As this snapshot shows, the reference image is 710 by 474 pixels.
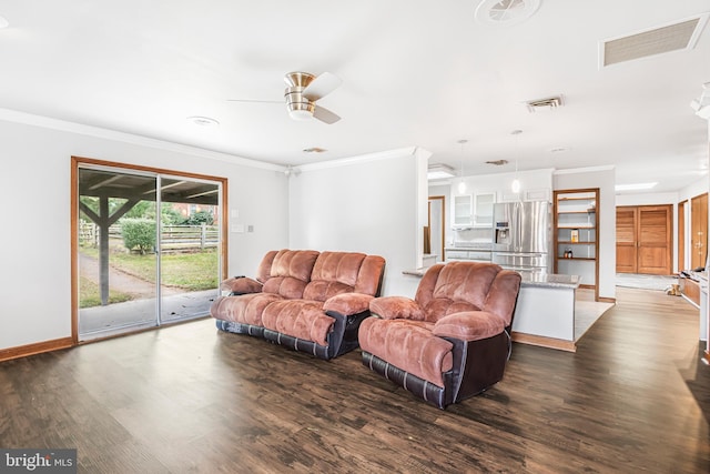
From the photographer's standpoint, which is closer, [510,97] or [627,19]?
[627,19]

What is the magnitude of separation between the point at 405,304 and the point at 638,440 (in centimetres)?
172

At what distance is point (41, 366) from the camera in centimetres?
313

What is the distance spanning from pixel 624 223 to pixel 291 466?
458 inches

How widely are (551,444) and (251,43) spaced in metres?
2.99

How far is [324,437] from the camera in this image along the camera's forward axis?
2045 millimetres

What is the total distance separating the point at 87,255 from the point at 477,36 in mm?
4471

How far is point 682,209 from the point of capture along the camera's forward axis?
9.01 m

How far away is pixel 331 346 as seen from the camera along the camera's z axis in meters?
3.26

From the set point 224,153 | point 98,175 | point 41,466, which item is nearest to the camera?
point 41,466

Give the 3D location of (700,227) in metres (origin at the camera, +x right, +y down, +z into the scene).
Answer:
(7.29, -0.21, 7.28)

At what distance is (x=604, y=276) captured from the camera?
6.07 m

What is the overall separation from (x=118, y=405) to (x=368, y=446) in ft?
5.94

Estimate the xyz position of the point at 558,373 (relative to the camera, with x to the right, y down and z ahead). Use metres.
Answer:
(1.76, 1.18, 2.98)

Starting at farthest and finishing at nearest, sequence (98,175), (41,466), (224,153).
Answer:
(224,153), (98,175), (41,466)

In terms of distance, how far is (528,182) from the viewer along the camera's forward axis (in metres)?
6.39

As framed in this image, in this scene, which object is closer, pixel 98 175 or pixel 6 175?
pixel 6 175

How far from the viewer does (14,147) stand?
336cm

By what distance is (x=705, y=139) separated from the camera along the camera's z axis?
4.25 m

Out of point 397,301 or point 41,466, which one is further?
point 397,301

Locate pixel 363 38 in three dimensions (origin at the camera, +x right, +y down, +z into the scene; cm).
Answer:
(5, -121, 211)

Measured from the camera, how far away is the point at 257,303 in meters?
3.79

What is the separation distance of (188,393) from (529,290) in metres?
3.44
